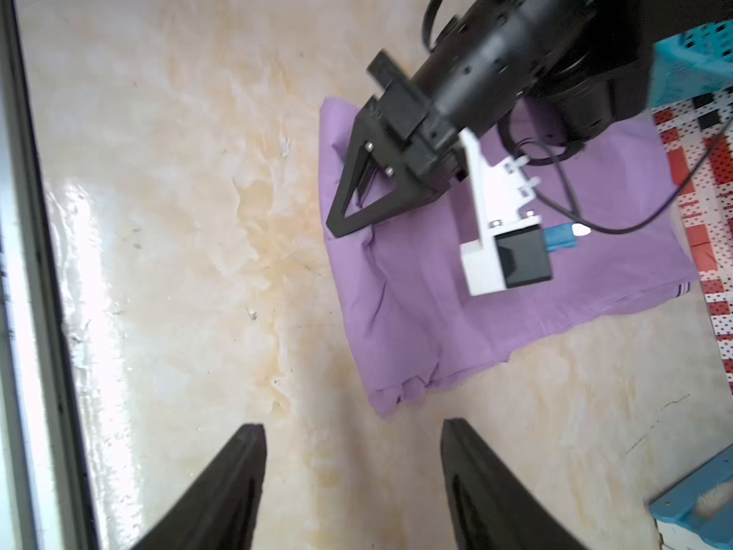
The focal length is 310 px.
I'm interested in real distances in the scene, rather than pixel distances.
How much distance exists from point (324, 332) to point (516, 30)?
21.8cm

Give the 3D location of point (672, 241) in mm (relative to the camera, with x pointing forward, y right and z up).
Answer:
(456, 424, 44)

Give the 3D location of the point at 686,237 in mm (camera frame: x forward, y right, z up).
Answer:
(518, 503, 55)

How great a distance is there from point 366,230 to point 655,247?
16.64 inches

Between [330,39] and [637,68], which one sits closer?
[637,68]

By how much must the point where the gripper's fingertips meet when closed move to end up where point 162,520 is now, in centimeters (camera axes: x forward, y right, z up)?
(-3.6, -3.5, 0.4)

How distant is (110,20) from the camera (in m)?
0.218

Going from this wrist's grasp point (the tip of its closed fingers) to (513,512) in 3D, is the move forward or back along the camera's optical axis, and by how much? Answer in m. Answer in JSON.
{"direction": "back", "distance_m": 0.031}

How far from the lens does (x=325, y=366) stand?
0.802 ft

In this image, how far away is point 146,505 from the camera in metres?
0.186

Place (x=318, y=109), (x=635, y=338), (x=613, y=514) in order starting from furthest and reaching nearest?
(x=635, y=338)
(x=613, y=514)
(x=318, y=109)

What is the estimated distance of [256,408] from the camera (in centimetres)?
22.0

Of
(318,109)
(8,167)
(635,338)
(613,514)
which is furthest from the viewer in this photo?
(635,338)

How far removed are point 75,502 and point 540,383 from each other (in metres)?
0.384

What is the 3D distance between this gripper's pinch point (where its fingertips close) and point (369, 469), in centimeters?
17.7

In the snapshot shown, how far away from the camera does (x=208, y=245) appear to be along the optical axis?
22.3cm

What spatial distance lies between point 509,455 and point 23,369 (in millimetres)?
376

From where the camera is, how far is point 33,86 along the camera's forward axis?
0.631 ft

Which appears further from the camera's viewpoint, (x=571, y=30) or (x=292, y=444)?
(x=292, y=444)

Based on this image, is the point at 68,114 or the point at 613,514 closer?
the point at 68,114

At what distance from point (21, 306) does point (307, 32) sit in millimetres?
299

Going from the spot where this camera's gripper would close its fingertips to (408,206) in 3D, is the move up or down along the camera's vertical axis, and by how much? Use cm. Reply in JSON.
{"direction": "up", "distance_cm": 9.3}

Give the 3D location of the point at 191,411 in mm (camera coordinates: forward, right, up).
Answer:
(203, -120, -87)

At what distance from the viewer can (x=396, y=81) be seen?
18.4 centimetres

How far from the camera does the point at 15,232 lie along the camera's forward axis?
0.582 feet

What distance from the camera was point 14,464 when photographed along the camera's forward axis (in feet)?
0.536

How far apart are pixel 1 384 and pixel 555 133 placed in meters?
0.404
